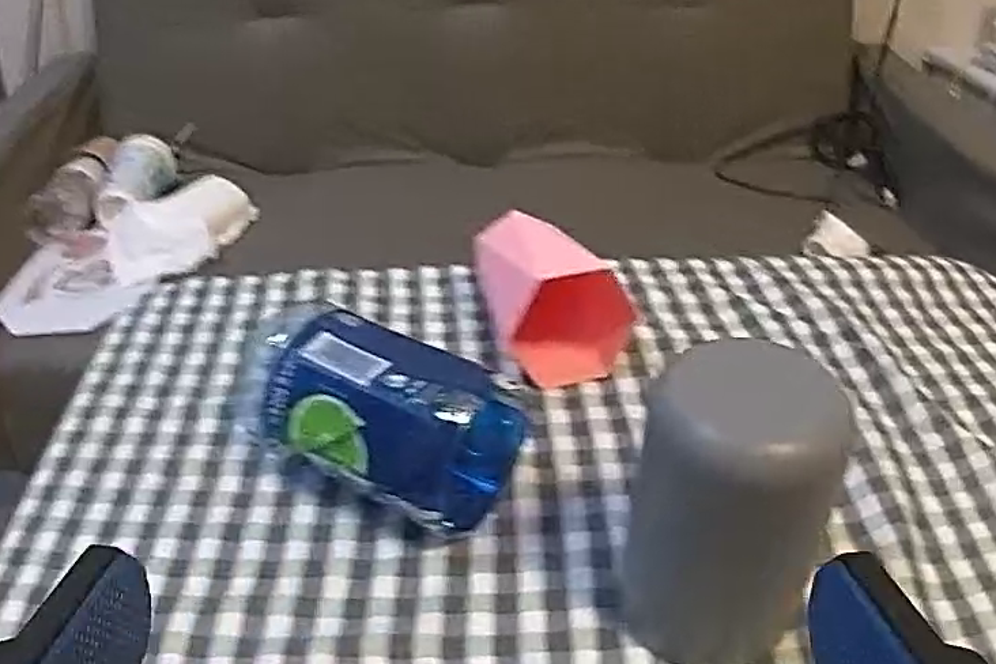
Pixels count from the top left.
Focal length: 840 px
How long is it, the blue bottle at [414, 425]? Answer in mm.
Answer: Roughly 116 mm.
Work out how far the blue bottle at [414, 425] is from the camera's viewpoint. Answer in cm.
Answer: Roughly 30.3 cm.
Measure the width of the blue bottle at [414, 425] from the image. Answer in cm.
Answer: Roughly 6.3 cm.
